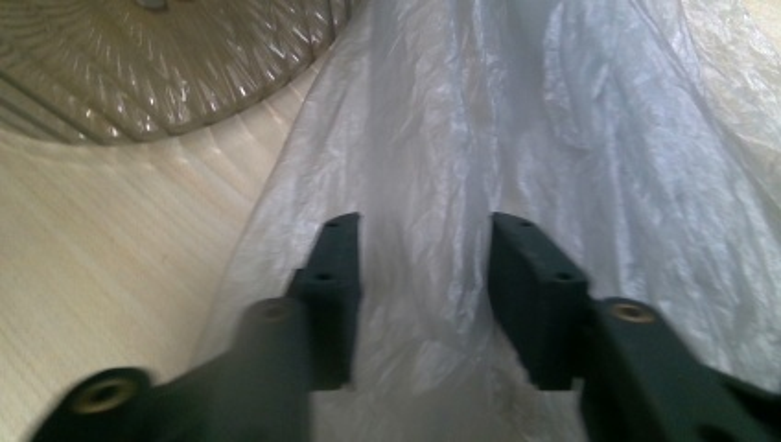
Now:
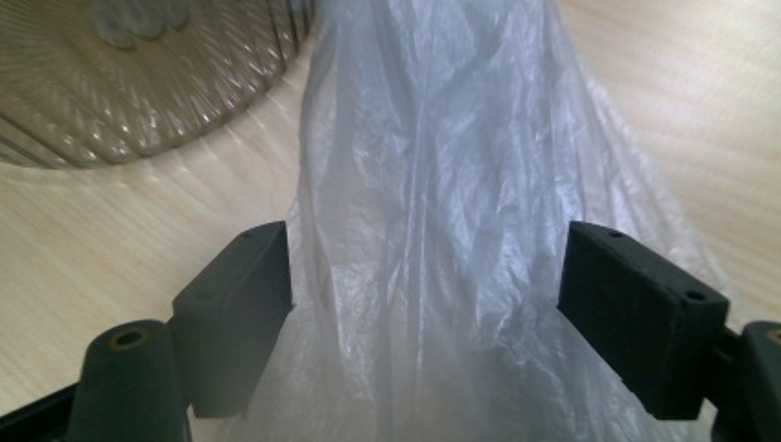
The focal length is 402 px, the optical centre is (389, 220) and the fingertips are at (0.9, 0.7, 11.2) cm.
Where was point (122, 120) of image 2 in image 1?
[149, 92]
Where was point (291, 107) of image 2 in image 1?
[337, 83]
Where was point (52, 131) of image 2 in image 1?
[72, 104]
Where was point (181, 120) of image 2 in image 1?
[215, 93]
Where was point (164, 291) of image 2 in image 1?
[191, 291]
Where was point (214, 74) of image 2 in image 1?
[254, 41]
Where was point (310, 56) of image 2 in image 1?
[368, 21]
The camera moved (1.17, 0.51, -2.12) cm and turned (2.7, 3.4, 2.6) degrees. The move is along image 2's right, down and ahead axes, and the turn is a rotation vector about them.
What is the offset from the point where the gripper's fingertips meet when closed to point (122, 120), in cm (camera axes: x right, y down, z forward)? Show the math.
Match in image 1: (149, 92)
Lens distortion: small
Without the rotation = (149, 92) rotated by (-2.7, -3.4, -2.6) degrees = (114, 120)
Parallax in x = 114 − 122 = -8 px, too small to triangulate
Depth by eye ≈ 14.1 cm
Right of the camera = (x − centre x) × depth ÷ focal length = (122 − 389) × 14.1 ÷ 402 = -9.4 cm
Down from the camera = (y − centre y) × depth ÷ focal length = (120 − 220) × 14.1 ÷ 402 = -3.5 cm
From the fingertips = (right, down, depth) − fingertips = (-9.4, -3.5, 14.1) − (0.9, 0.7, 11.2) = (-10.3, -4.2, 2.9) cm
Is that point where the fingertips would close? no
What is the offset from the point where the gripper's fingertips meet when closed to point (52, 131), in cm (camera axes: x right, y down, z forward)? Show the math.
Match in image 1: (72, 104)
Lens distortion: small
Without the rotation = (72, 104) rotated by (-2.7, -3.4, -2.6) degrees = (31, 134)
Parallax in x = 31 − 52 = -21 px
Pixels from centre = 31 − 389 = -358 px
Depth = (focal length × move right − pixels from centre × move ahead) ÷ parallax = (402 × 1.17 − (-358) × (-2.12)) ÷ (-21) = (470.34 − 758.96) ÷ (-21) = -288.62 ÷ (-21) = 13.7 cm
Right of the camera = (x − centre x) × depth ÷ focal length = (52 − 389) × 13.7 ÷ 402 = -11.5 cm
Down from the camera = (y − centre y) × depth ÷ focal length = (131 − 220) × 13.7 ÷ 402 = -3.0 cm
From the fingertips = (right, down, depth) − fingertips = (-11.5, -3.0, 13.7) − (0.9, 0.7, 11.2) = (-12.4, -3.7, 2.5) cm
Is that point where the fingertips would close? no
